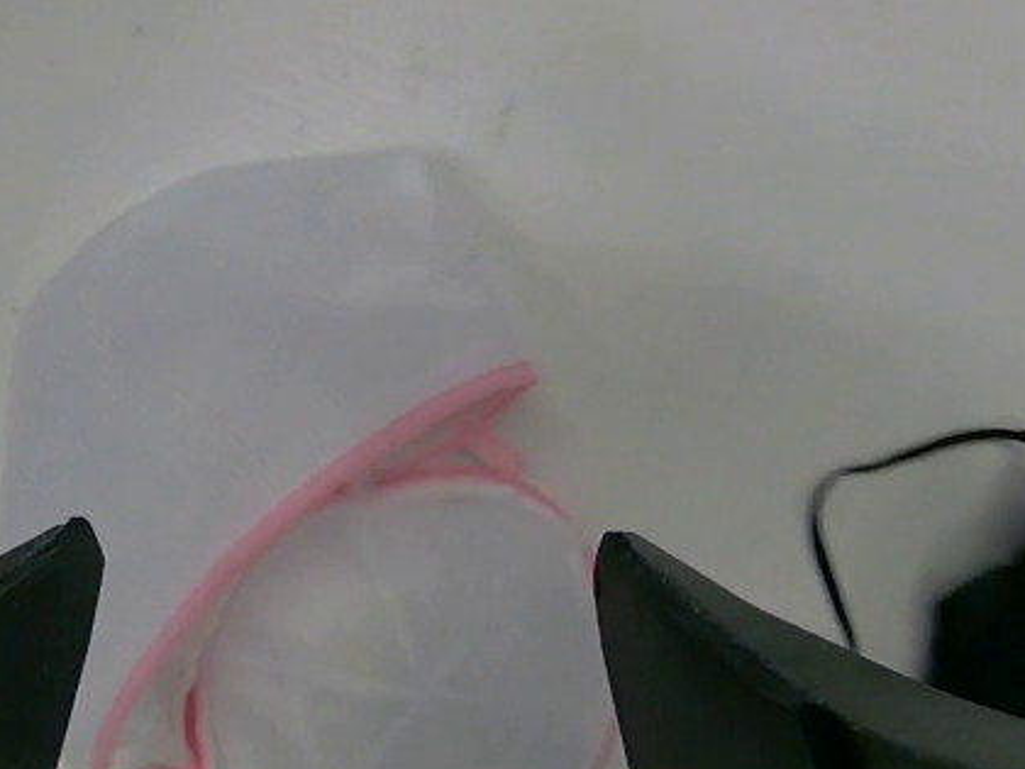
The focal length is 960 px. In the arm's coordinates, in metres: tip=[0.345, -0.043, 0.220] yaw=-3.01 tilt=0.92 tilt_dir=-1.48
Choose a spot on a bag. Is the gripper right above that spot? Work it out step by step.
Bag: at (364, 650)
Spot straight below the gripper: (343, 505)
Error right in the image ≈ 0.008 m
Error up in the image ≈ -0.052 m
Image right, in the arm's axes = (cos(yaw), sin(yaw)) = (cos(-3.01), sin(-3.01)) = (-0.991, -0.131)
Image up, in the arm's axes = (-sin(yaw), cos(yaw)) = (0.131, -0.991)
Move = error right · image right + error up · image up = 0.008 · (-0.991, -0.131) + (-0.052) · (0.131, -0.991) = (-0.015, 0.050) m
Goal = tip + move = (0.345, -0.043) + (-0.015, 0.050) = (0.330, 0.007) m
Distance to move = √((-0.015)² + 0.050²) = 0.052 m
Lined up (within 0.02 m)? 0.052 ≥ 0.02, so no
